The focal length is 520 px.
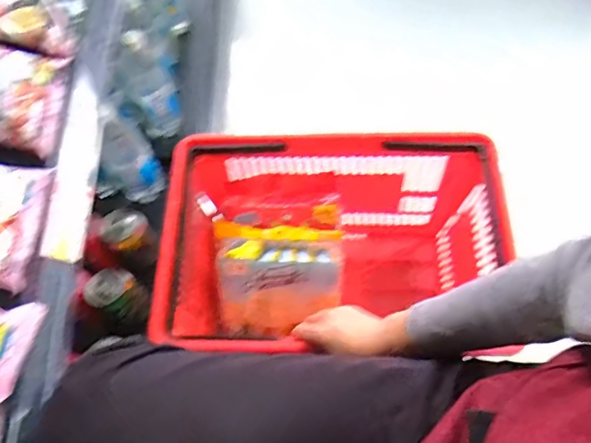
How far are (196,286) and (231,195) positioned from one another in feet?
0.554

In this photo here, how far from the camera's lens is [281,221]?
828 millimetres

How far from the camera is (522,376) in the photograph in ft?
1.499

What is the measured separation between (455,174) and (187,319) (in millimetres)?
454

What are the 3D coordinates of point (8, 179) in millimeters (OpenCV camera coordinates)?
(-296, -43, 530)

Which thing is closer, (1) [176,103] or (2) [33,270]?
(2) [33,270]

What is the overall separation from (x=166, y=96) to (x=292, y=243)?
35.7 centimetres

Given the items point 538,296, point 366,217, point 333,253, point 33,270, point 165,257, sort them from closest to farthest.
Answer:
point 538,296 → point 33,270 → point 165,257 → point 333,253 → point 366,217

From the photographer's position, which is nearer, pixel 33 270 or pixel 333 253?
pixel 33 270

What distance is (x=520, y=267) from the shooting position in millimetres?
478

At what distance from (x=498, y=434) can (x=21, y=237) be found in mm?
474

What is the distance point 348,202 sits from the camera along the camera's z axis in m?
0.888

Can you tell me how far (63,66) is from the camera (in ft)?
2.066

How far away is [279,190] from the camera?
0.862 metres

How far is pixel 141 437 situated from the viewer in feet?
1.244

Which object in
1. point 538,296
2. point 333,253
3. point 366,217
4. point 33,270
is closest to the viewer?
point 538,296

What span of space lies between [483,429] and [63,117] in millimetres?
544

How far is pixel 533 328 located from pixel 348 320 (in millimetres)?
213

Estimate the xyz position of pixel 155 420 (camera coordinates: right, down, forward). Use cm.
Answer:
(-10.5, 14.9, 38.6)

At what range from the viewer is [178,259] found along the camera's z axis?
70.4 cm

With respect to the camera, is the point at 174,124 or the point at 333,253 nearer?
the point at 333,253

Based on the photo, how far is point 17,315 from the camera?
485 mm

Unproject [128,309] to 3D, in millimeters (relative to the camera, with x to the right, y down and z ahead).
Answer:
(-256, 135, 792)
